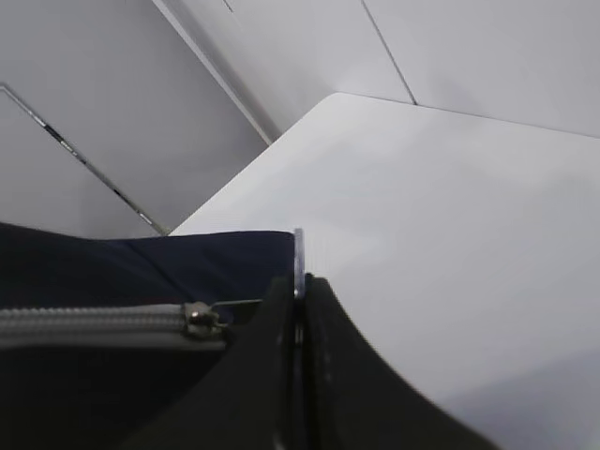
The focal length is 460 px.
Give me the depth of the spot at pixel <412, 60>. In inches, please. 19.3
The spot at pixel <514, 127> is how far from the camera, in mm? 415
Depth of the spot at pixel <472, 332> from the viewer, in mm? 304
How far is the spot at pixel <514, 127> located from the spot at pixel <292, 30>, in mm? 388
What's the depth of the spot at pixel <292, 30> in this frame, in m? 0.684
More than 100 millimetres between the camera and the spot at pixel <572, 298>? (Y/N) Y
